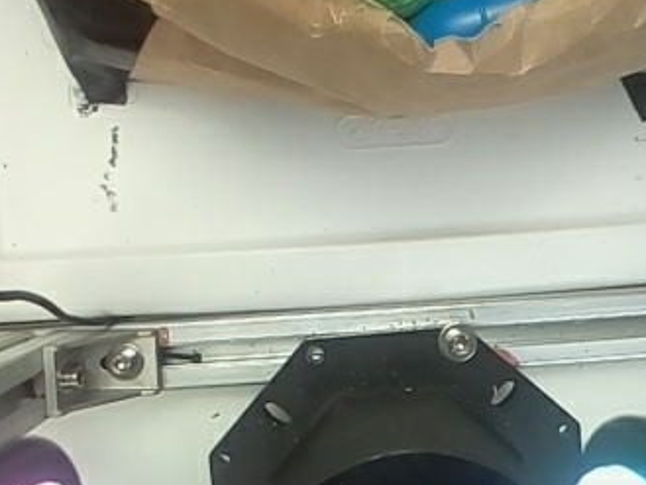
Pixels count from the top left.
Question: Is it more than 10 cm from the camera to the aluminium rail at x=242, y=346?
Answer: yes

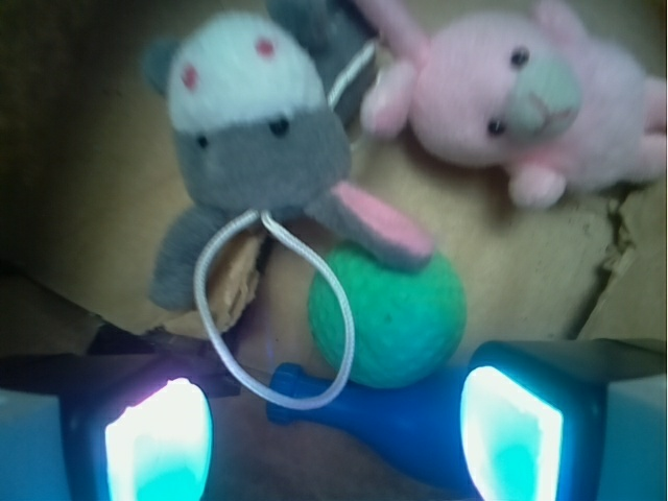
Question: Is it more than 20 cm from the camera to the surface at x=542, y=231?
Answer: no

